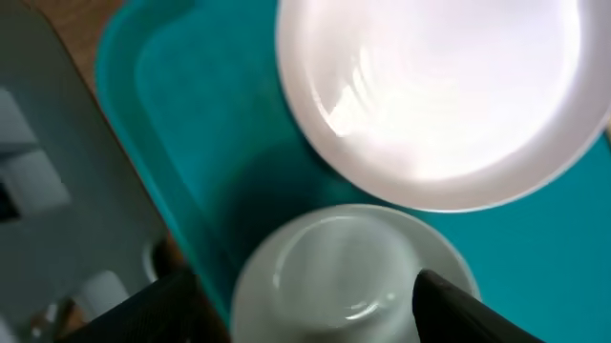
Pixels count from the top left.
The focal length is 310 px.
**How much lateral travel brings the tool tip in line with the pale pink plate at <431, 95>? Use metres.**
My estimate is 0.074 m to the right.

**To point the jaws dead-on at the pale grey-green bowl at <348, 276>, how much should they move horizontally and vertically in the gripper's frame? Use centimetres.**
The sideways and vertical offset from the gripper's axis to the pale grey-green bowl at <348, 276> is 2.7 cm to the right and 7.4 cm down.

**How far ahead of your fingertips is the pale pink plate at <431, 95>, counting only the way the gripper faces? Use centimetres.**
The pale pink plate at <431, 95> is 11.4 cm ahead.

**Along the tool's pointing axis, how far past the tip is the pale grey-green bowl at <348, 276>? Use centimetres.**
Around 7.7 cm forward.

